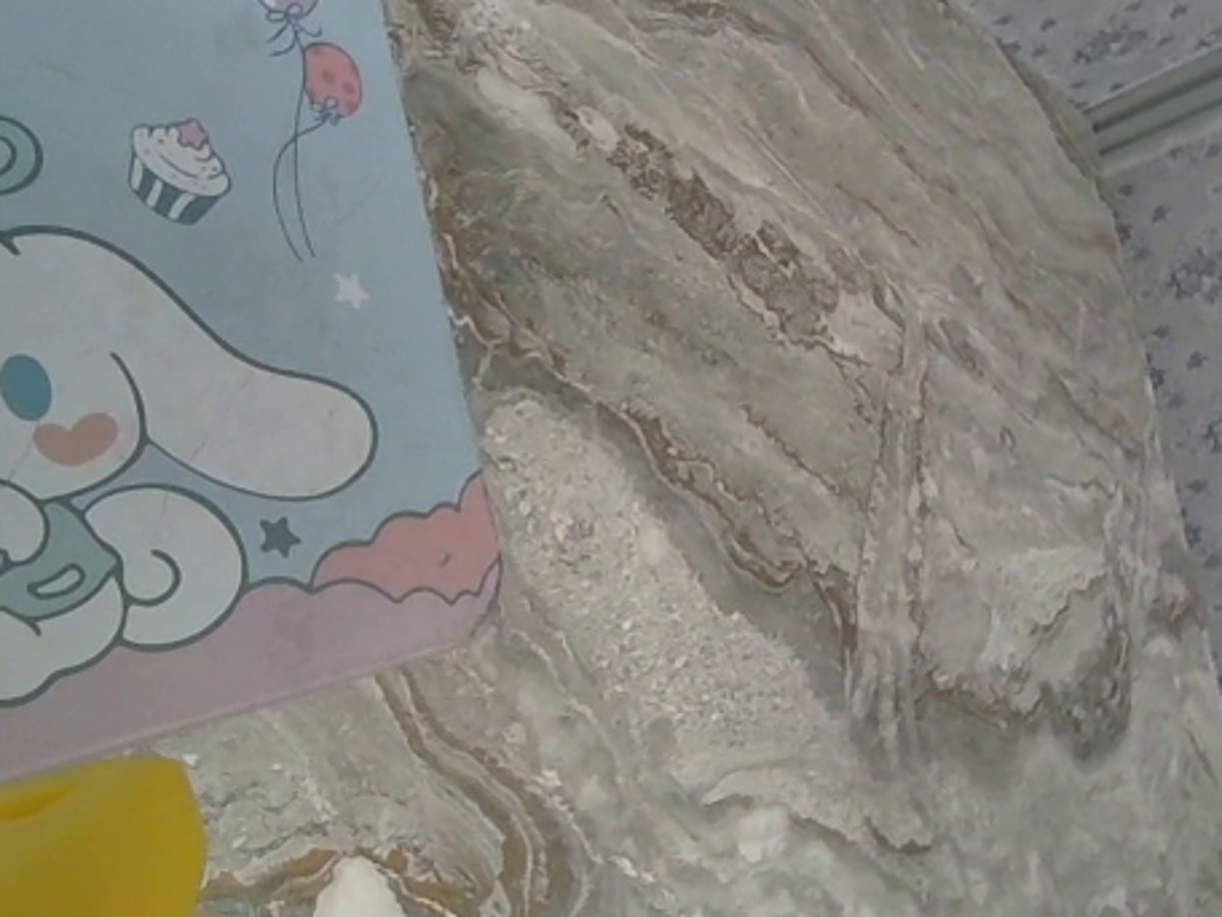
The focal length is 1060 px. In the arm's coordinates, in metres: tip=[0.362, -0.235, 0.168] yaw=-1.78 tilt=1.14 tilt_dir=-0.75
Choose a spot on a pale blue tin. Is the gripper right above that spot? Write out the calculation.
Pale blue tin: pixel (129, 355)
Where the gripper would land: (86, 866)
Offset right in the image ≈ -0.035 m, after correcting for the viewing angle (in raw pixels, the point is right of the landing spot)
Offset up in the image ≈ 0.060 m
Image right, in the arm's axes = (cos(yaw), sin(yaw)) = (cos(-1.78), sin(-1.78)) = (-0.208, -0.978)
Image up, in the arm's axes = (-sin(yaw), cos(yaw)) = (0.978, -0.208)
Move = offset right × image right + offset up × image up = -0.035 × (-0.208, -0.978) + 0.060 × (0.978, -0.208) = (0.066, 0.022) m
New position = tip + move = (0.362, -0.235) + (0.066, 0.022) = (0.428, -0.213) m
Length of the move = √(0.066² + 0.022²) = 0.070 m
Lined up (within 0.02 m)? 0.070 ≥ 0.02, so no
